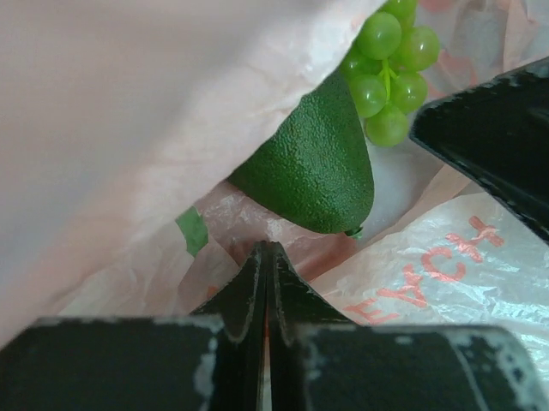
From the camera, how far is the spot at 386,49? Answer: 164 millimetres
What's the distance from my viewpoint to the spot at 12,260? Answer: 133 millimetres
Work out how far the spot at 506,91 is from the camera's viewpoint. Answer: 97 millimetres
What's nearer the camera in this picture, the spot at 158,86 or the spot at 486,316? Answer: The spot at 158,86
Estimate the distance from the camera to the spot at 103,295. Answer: 140 millimetres
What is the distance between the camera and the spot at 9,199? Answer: 138 millimetres
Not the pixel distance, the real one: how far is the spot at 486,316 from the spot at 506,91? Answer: 124 millimetres
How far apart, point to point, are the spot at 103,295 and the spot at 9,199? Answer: 50 millimetres
